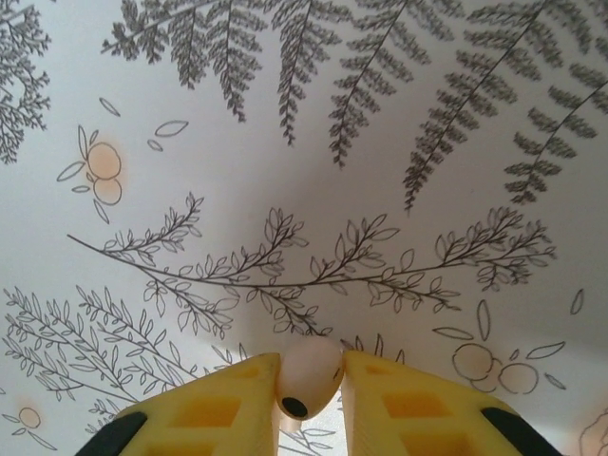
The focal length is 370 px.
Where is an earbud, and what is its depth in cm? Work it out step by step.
Pixel: (306, 372)
Endpoints: (310, 336), (310, 418)
Span in pixels = 418 − 336 = 82 px
Physical span ≈ 1.8 cm
Depth = focal length × physical span ÷ span in pixels = 370 × 1.8 ÷ 82 = 8.1 cm
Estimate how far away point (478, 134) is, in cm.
7.7
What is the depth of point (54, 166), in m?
0.102
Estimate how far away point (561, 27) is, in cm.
7.0
